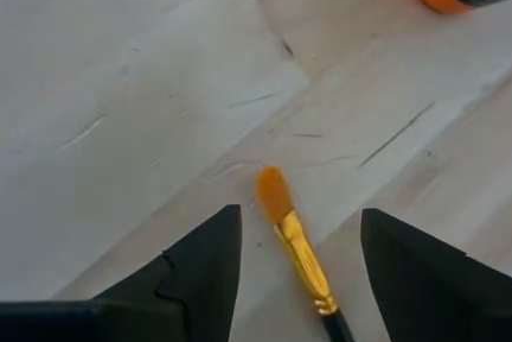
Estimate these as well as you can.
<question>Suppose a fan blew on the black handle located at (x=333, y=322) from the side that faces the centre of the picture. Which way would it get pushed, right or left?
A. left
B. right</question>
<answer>B</answer>
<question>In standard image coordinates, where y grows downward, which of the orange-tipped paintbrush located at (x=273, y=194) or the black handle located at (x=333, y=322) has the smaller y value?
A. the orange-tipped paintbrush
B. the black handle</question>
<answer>A</answer>
